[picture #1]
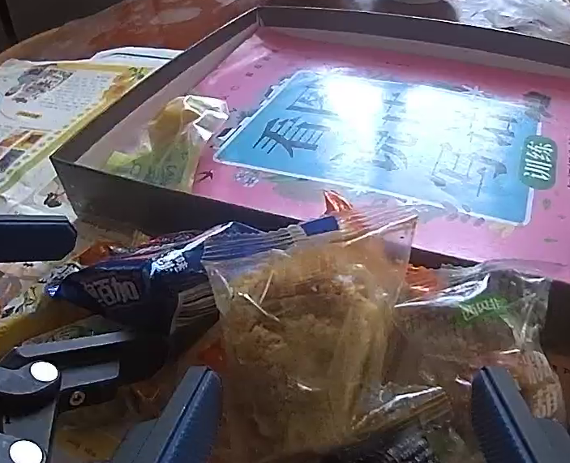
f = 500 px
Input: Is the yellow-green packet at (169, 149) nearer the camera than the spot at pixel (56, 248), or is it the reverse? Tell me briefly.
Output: The spot at pixel (56, 248), by the look of it.
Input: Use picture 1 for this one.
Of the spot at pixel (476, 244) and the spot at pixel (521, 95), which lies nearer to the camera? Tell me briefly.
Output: The closer one is the spot at pixel (476, 244).
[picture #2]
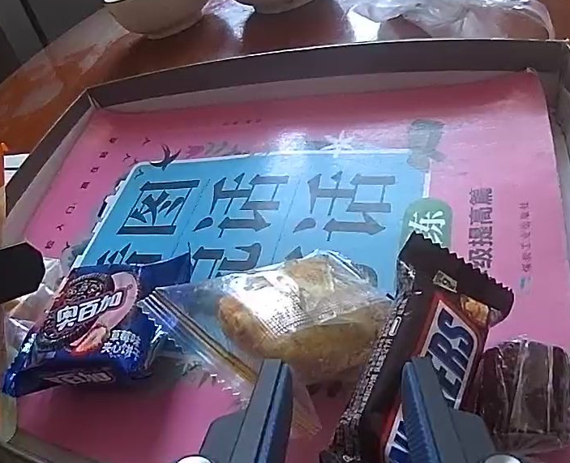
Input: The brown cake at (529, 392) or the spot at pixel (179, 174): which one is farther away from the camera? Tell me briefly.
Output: The spot at pixel (179, 174) is more distant.
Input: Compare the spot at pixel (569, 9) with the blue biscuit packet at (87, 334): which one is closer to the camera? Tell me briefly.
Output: The blue biscuit packet at (87, 334) is closer to the camera.
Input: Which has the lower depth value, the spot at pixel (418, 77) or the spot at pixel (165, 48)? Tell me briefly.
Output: That's the spot at pixel (418, 77).
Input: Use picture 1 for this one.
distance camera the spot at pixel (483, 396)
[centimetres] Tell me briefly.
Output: Its depth is about 10.3 centimetres.
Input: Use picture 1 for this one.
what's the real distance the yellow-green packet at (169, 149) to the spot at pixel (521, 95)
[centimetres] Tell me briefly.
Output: Around 22.1 centimetres, point to point.
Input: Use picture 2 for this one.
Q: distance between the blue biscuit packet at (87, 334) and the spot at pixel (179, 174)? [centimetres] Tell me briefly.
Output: Estimated: 11.8 centimetres.
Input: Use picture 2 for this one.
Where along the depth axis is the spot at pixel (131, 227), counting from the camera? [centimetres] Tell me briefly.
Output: 24.7 centimetres.
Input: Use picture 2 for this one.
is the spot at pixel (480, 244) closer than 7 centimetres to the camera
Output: No
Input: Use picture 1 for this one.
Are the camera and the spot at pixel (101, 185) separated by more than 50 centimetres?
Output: No
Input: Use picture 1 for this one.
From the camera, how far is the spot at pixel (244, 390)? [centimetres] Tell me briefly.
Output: Its depth is about 12.5 centimetres.
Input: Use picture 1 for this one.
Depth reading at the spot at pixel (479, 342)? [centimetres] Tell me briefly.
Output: It's 12.9 centimetres away.
